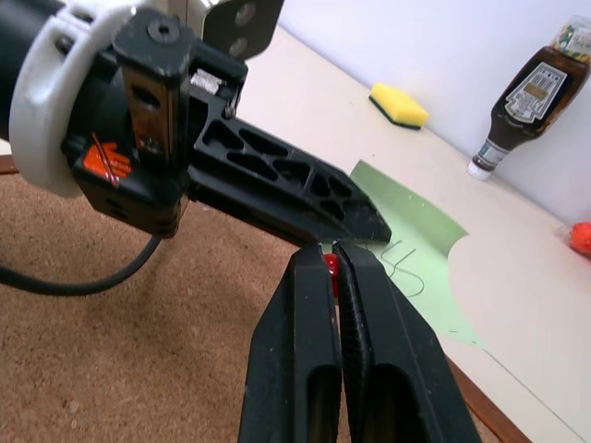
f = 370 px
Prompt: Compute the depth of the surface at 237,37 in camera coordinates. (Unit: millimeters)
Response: That's 138 millimeters.

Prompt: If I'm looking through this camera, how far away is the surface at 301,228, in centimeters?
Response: About 12 centimeters from the camera.

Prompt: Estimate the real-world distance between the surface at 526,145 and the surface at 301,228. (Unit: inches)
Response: 23 inches or so.

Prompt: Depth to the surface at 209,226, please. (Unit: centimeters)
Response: Maybe 25 centimeters.

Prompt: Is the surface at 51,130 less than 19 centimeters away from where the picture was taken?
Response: yep

